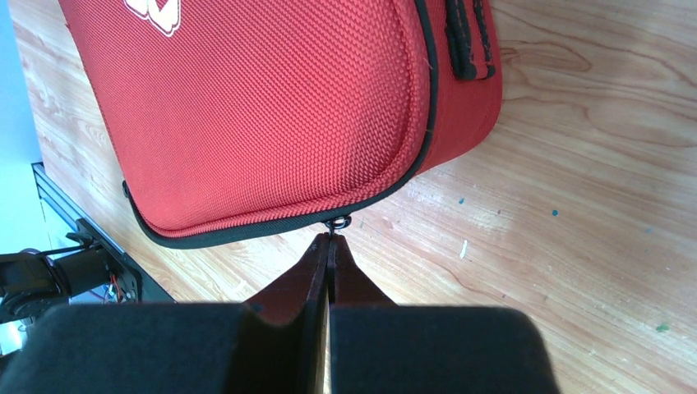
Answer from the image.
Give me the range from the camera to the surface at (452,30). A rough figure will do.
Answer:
11 centimeters
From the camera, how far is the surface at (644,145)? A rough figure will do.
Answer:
14 centimeters
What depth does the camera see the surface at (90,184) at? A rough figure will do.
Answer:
54 centimeters
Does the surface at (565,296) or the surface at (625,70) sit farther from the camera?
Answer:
The surface at (565,296)
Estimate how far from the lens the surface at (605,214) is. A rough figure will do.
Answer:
16 centimeters
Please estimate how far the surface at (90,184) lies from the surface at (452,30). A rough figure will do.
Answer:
60 centimeters
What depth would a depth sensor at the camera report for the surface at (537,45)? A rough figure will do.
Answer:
16 centimeters
